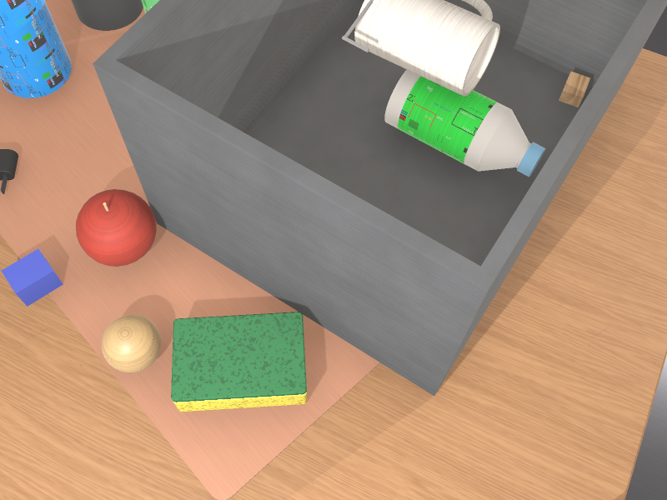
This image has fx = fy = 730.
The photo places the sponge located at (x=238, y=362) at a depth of 58.9 cm.
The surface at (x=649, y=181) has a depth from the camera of 72.1 cm.
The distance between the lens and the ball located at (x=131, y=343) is 58.4 cm.
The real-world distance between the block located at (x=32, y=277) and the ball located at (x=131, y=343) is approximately 11.8 cm.
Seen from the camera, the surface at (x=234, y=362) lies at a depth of 58.9 cm.
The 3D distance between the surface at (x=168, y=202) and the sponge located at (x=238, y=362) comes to 15.0 cm.
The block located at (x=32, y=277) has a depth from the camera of 62.8 cm.
